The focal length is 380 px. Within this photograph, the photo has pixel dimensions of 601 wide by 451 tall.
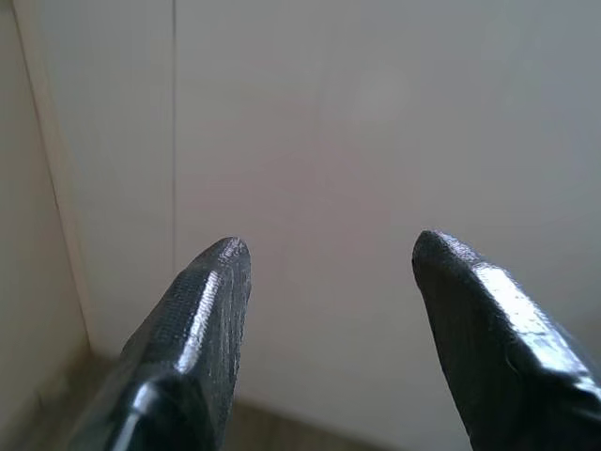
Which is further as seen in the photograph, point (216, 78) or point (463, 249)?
point (216, 78)

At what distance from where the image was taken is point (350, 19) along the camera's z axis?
0.413 m

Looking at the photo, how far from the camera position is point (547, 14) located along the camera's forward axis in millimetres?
380

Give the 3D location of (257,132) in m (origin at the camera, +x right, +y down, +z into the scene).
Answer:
(-0.059, -0.116, 0.511)

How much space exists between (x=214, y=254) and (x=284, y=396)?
885 millimetres

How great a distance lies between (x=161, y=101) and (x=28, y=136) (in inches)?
8.55

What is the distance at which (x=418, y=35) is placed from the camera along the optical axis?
41.0cm

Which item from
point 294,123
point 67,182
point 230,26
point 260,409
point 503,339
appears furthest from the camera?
point 260,409

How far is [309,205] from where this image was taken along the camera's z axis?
558 mm

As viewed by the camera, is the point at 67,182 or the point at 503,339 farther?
the point at 67,182

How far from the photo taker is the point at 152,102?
20.47 inches

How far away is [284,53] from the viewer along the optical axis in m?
0.447

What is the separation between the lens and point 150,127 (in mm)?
543

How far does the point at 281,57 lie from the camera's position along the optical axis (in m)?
0.450

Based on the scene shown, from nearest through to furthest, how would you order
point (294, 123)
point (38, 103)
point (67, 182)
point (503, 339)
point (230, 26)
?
point (503, 339) < point (230, 26) < point (294, 123) < point (38, 103) < point (67, 182)

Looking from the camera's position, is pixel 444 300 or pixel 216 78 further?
pixel 216 78

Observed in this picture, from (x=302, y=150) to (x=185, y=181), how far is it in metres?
0.196

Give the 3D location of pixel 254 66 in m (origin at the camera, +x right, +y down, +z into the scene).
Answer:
(-0.057, -0.186, 0.462)

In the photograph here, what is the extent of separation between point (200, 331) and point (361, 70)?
16.99 inches

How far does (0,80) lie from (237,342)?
0.588m

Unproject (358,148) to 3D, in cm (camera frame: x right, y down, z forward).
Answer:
(7.4, -9.2, 49.4)

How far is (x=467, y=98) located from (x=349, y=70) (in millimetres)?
138

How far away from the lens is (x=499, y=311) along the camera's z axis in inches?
2.51
